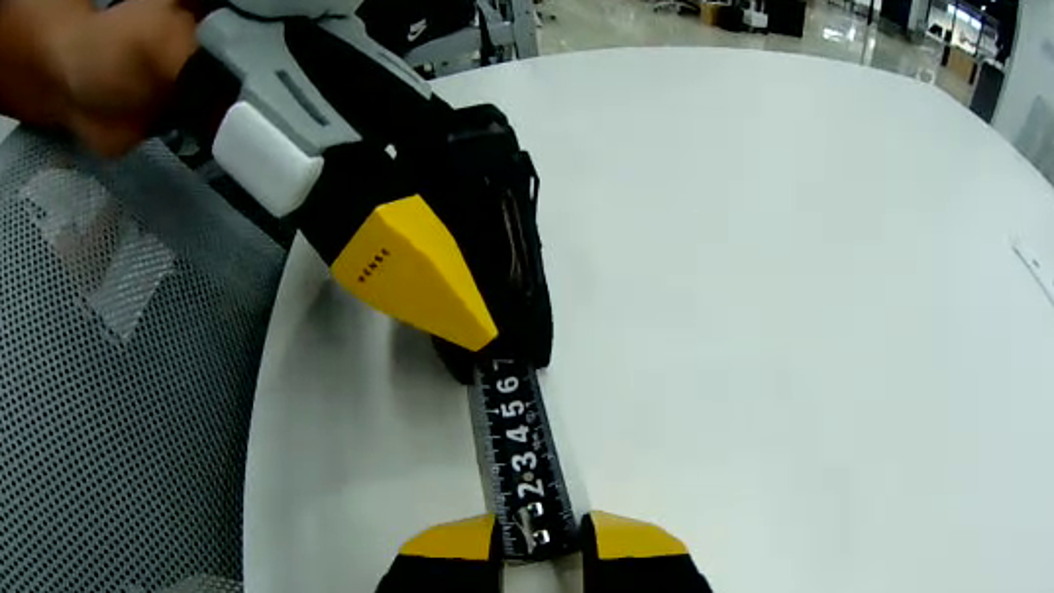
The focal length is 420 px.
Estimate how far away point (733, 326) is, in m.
0.164
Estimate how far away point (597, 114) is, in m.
0.300
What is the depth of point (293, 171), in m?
0.087
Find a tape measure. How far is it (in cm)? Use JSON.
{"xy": [525, 484], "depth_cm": 11.9}
